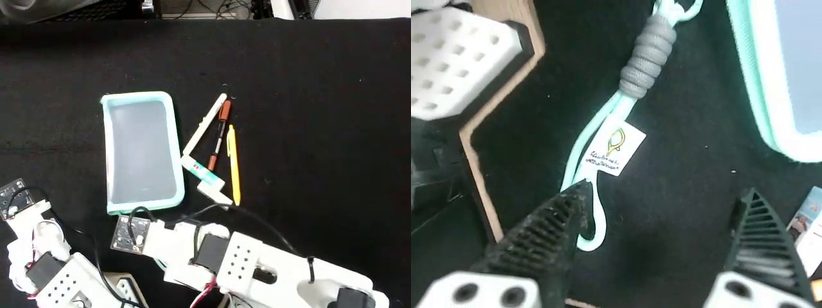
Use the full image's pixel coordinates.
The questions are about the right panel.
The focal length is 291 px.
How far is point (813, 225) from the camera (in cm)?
15.9
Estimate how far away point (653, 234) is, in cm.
17.2
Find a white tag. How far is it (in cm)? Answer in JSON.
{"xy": [613, 151], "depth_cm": 15.9}
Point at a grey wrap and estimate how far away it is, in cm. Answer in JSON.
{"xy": [649, 48], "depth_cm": 14.0}
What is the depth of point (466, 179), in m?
0.160
